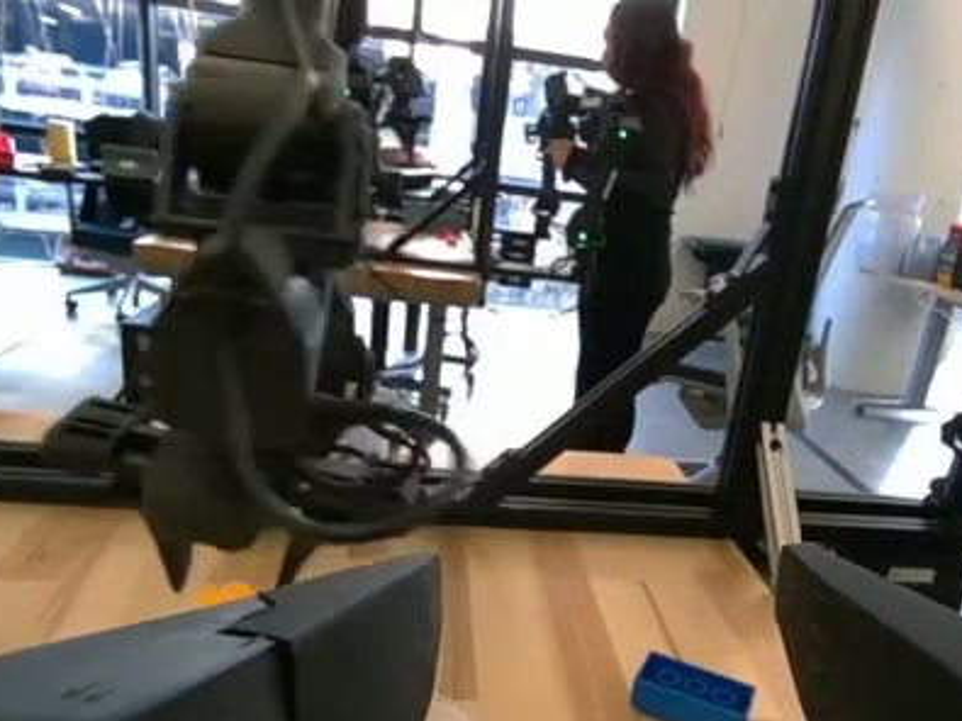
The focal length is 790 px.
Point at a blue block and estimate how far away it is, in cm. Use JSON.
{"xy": [692, 697], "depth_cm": 44.3}
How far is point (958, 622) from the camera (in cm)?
7.9
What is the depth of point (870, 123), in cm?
412.4
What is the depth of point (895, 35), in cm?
400.2
